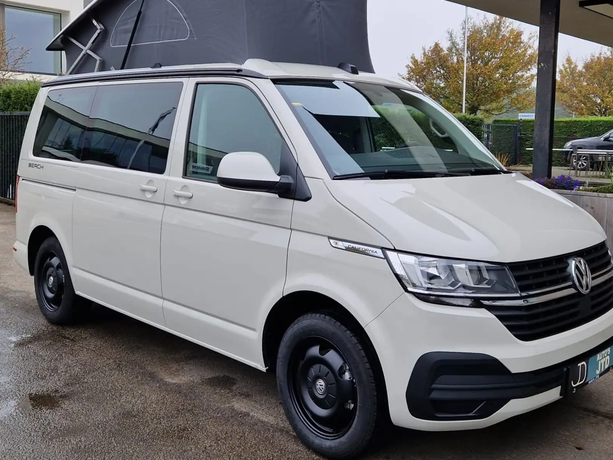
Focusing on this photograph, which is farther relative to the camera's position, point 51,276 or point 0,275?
point 0,275

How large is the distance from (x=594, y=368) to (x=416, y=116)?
192 centimetres

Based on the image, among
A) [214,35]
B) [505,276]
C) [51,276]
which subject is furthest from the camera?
[51,276]

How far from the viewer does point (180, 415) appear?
409 centimetres

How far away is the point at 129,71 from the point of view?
16.2 ft

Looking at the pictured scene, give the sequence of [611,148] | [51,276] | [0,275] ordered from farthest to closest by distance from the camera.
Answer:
[611,148] > [0,275] > [51,276]

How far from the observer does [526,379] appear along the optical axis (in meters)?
3.01

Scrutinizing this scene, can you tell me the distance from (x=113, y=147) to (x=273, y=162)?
1.77 meters

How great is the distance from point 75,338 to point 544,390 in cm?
390

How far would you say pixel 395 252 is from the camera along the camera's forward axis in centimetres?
306

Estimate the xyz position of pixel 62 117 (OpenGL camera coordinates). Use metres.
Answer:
(-2.05, 0.96, -5.72)

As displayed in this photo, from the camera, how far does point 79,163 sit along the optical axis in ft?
17.5

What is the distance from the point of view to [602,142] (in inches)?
800

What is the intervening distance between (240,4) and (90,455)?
2.85 metres

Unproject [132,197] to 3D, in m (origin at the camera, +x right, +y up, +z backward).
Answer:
(-1.19, 0.23, -4.66)

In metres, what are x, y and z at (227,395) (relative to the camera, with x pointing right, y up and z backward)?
(-0.49, -1.05, -4.36)

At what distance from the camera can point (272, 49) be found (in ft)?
14.6

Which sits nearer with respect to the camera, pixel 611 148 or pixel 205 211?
pixel 205 211

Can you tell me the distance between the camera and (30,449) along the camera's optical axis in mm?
3715

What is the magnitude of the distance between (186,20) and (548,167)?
4.12m

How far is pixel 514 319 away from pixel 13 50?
25.8 metres

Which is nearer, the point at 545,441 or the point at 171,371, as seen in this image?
the point at 545,441

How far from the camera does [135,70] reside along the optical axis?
15.9 ft
